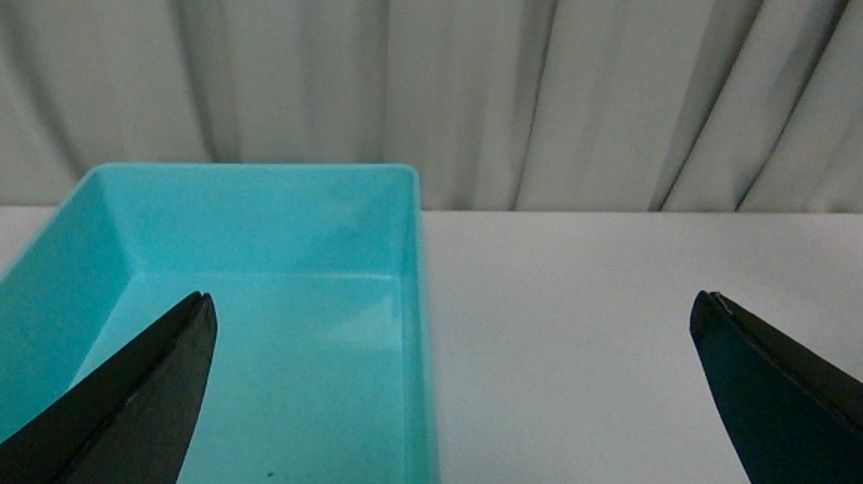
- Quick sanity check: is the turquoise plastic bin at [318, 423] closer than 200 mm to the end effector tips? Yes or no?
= No
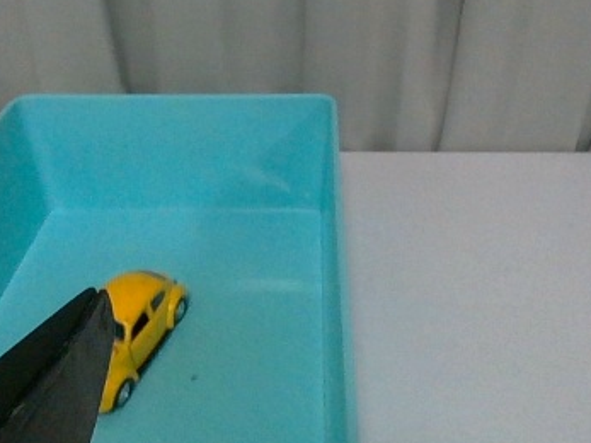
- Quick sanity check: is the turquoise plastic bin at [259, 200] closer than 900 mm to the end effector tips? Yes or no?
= Yes
